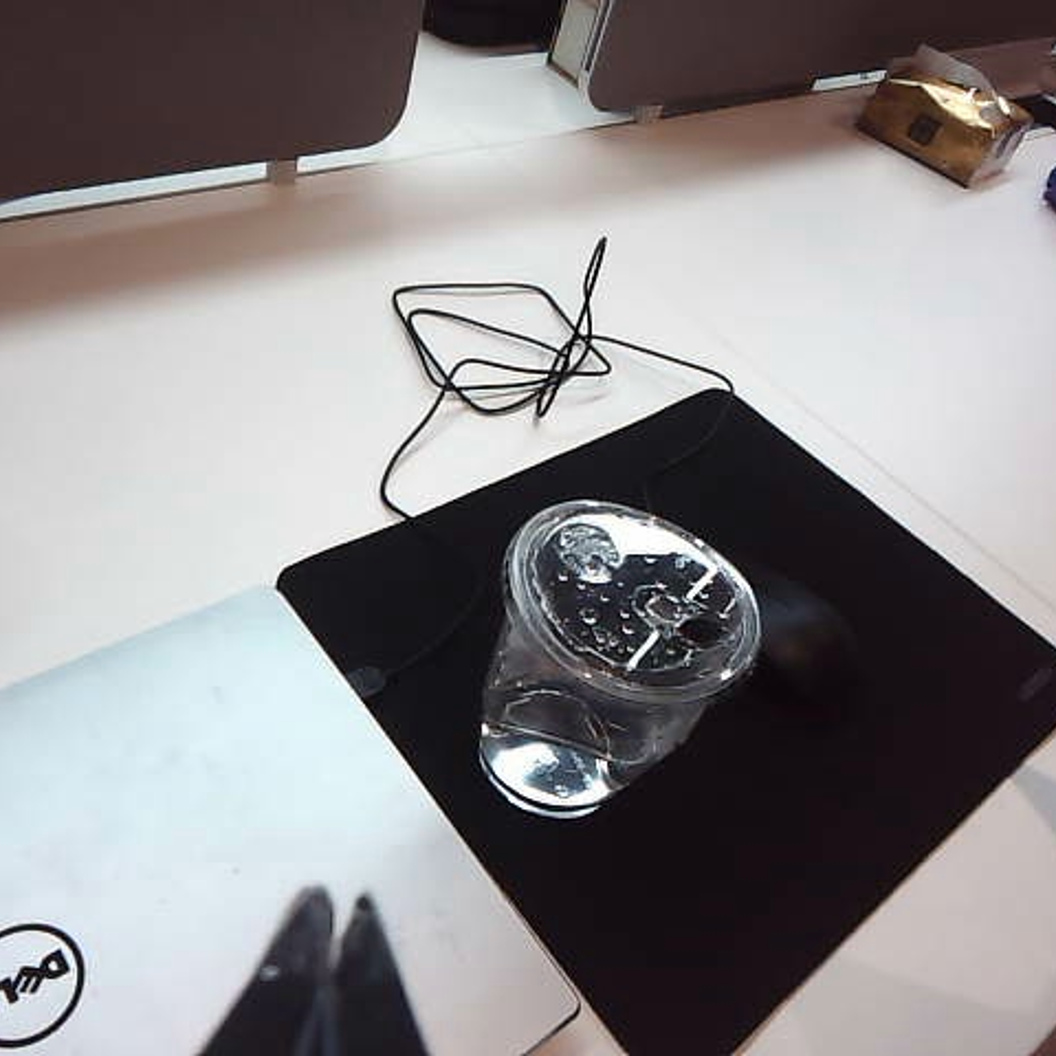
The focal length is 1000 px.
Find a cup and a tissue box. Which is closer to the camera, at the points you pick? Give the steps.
Cup: pixel (630, 632), depth ≈ 35.8 cm
Tissue box: pixel (938, 111), depth ≈ 99.5 cm
Comparison: 35.8 < 99.5
Closer to the camera: cup
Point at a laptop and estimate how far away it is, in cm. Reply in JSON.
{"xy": [53, 870], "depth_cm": 36.6}
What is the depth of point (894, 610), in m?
0.569
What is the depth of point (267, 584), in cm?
50.0
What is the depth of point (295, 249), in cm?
71.1
